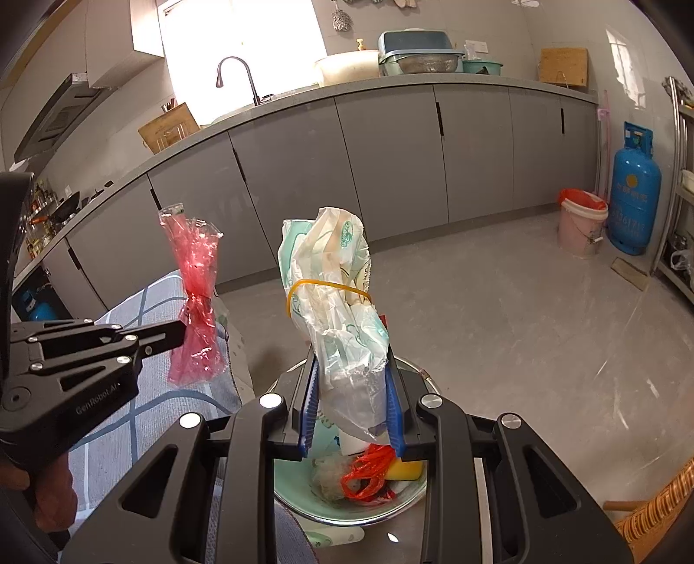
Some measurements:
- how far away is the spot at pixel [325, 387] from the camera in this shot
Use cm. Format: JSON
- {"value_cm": 10}
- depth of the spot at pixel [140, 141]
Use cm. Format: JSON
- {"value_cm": 115}
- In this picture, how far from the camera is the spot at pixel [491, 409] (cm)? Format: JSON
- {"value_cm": 57}
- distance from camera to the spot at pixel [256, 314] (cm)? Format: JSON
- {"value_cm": 111}
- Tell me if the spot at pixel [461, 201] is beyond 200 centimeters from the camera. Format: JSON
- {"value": false}
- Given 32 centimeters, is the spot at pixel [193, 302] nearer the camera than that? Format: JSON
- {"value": true}
